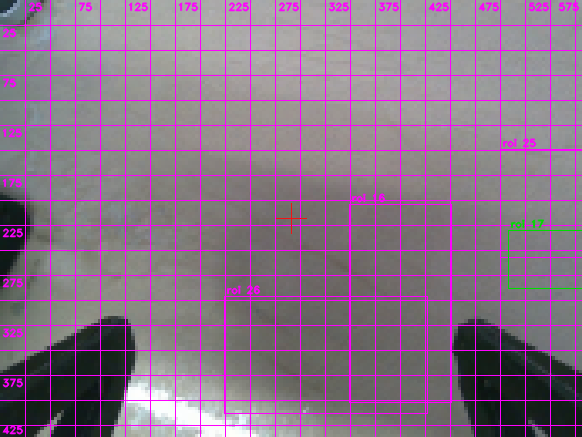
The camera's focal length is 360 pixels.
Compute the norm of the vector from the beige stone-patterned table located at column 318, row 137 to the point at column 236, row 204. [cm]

~4.3 cm.

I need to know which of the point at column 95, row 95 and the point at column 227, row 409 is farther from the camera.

The point at column 95, row 95.

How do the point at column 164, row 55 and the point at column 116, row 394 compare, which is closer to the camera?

The point at column 116, row 394.

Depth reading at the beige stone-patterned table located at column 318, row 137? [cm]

~14.5 cm.

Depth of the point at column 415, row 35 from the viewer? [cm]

~14.7 cm.

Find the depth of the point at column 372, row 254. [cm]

~13.5 cm.

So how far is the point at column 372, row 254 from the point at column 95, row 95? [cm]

~14.3 cm.

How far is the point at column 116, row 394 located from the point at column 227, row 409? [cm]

~5.1 cm.

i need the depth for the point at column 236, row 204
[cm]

~14.5 cm.

